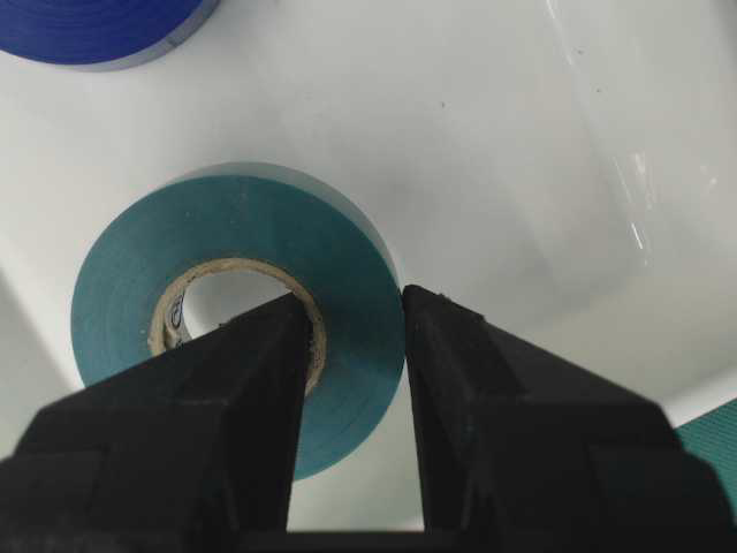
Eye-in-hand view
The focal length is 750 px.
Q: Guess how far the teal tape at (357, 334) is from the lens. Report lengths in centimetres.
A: Around 13.9 centimetres.
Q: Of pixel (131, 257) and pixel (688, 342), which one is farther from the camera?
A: That's pixel (688, 342).
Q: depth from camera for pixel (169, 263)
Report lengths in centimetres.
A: 13.5 centimetres.
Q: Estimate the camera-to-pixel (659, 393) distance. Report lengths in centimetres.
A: I'd say 18.1 centimetres.
